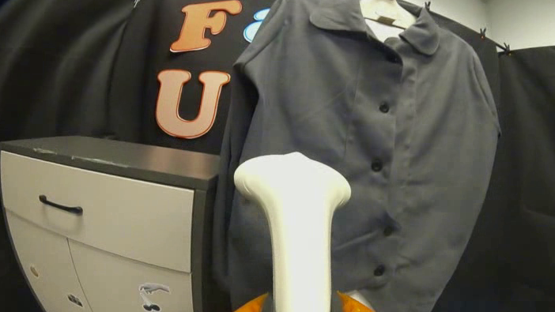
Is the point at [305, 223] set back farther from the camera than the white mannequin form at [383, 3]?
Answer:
No.
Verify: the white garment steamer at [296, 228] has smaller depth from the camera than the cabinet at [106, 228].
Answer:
Yes.
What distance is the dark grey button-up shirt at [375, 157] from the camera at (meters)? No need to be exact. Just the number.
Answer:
0.34
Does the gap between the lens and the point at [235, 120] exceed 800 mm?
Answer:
No.
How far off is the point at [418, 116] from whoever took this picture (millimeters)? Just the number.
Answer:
346
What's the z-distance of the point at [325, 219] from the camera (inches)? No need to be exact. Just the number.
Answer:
6
